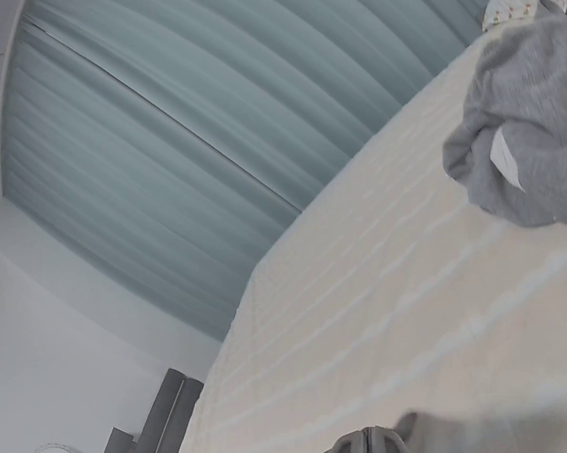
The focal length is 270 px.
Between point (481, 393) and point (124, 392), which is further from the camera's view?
point (124, 392)

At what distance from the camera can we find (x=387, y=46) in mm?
1076

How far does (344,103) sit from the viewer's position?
1239 mm

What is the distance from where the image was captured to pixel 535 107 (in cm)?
14.9

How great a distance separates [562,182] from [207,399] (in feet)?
3.245

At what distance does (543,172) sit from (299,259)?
676mm

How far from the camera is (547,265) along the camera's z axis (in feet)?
0.452

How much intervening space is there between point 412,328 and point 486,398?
0.109 metres

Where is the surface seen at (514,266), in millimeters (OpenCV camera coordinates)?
(182, 23, 165)

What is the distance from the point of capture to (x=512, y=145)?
174 mm

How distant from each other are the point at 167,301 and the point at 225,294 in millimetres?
571

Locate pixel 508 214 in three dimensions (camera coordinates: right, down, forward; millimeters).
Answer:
(191, -21, 187)

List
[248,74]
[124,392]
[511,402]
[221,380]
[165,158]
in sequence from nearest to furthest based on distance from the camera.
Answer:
1. [511,402]
2. [221,380]
3. [248,74]
4. [165,158]
5. [124,392]

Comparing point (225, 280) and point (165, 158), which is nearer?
point (165, 158)

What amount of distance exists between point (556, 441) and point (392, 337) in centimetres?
18.1

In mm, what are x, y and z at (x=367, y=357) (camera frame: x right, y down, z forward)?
(86, 138, 258)

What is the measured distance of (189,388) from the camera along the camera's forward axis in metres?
1.976

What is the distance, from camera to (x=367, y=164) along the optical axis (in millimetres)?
836

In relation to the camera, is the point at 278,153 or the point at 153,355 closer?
the point at 278,153

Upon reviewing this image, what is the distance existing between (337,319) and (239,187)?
4.272ft

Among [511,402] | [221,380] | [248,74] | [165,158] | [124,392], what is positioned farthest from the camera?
[124,392]

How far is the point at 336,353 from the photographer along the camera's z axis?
0.317 m

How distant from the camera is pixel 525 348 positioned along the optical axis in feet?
0.385
